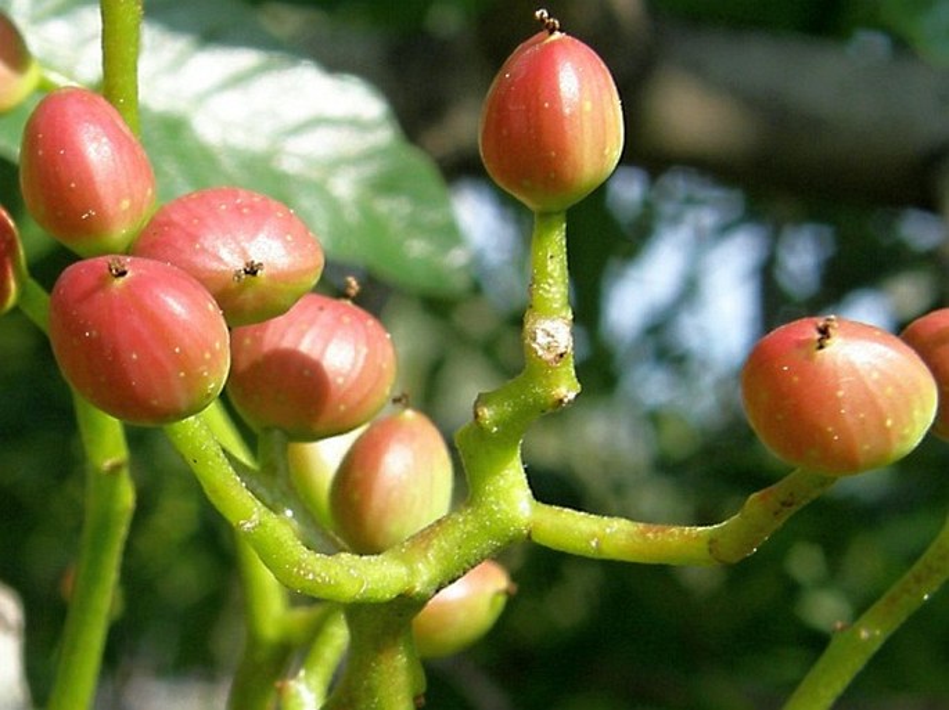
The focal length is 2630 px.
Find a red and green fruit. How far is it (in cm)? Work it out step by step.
Location: (552, 122)
Edge pixels: (545, 211), (554, 21)
Size in the image = √((554 − 545)² + (211 − 21)²) = 190 px
Actual size ≈ 1.2 cm
Depth = focal length × actual size / size in the image = 2630 × 1.2 / 190 = 16.6 cm
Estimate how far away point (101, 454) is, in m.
0.20
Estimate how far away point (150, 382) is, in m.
0.16
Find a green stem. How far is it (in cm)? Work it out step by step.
Location: (678, 536)
Edge pixels: (531, 539), (833, 480)
Size in the image = √((833 − 531)² + (539 − 480)²) = 308 px
Actual size ≈ 2.0 cm
Depth = focal length × actual size / size in the image = 2630 × 2.0 / 308 = 17.1 cm
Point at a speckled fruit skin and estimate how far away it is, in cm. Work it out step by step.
Location: (237, 249)
Edge pixels: (151, 217), (317, 280)
Size in the image = √((317 − 151)² + (280 − 217)²) = 178 px
Actual size ≈ 1.2 cm
Depth = focal length × actual size / size in the image = 2630 × 1.2 / 178 = 17.7 cm
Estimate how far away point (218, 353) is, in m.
0.17
